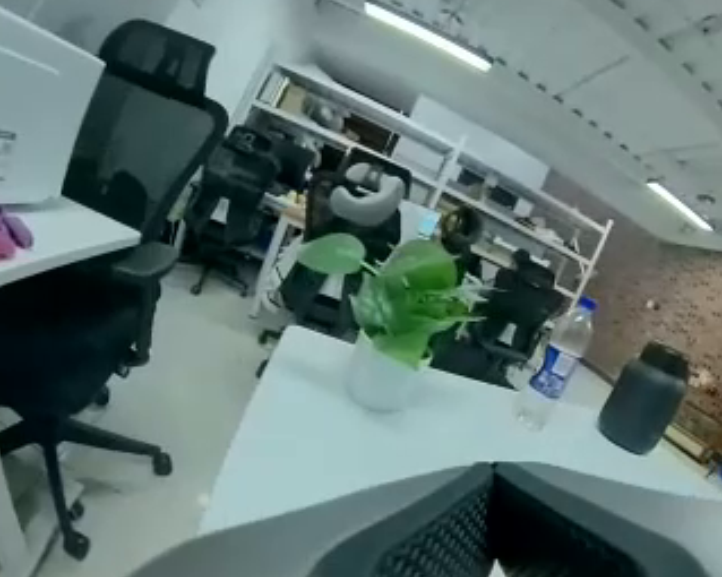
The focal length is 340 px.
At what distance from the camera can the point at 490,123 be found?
12.299ft

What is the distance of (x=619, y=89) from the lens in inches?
87.65

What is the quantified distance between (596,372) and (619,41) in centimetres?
410.4

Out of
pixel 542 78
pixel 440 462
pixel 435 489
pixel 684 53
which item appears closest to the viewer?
pixel 435 489

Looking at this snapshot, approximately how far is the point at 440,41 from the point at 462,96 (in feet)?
4.919

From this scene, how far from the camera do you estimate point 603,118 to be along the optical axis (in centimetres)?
281.7

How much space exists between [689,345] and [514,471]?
4.694 m

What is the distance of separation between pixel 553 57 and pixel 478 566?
3626mm

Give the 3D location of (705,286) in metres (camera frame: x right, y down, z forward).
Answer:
(4.139, -0.034, 2.779)

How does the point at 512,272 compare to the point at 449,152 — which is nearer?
the point at 512,272

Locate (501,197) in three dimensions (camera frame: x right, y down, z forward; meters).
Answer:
(1.619, -1.109, 3.753)

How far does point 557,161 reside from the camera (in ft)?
12.000

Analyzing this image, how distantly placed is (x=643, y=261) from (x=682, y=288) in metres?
0.801

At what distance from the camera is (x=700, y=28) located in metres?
1.114

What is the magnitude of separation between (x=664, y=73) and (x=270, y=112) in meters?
3.331

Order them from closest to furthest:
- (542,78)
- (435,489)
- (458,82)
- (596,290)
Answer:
(435,489), (542,78), (458,82), (596,290)

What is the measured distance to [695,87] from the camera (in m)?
1.483

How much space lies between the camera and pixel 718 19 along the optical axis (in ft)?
3.149

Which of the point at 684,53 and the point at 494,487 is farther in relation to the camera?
the point at 684,53

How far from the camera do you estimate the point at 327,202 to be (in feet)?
5.103

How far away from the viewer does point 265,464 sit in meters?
0.284

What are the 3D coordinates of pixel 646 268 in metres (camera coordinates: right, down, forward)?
(3.967, -0.310, 3.689)

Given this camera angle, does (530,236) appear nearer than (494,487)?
No
